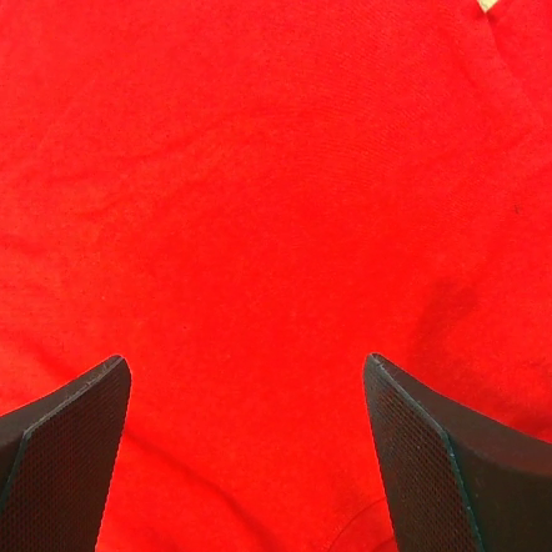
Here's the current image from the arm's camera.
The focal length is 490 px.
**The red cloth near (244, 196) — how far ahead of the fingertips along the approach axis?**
Roughly 15.6 centimetres.

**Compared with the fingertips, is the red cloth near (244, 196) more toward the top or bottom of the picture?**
Top.

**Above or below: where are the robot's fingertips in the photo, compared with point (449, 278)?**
Below.

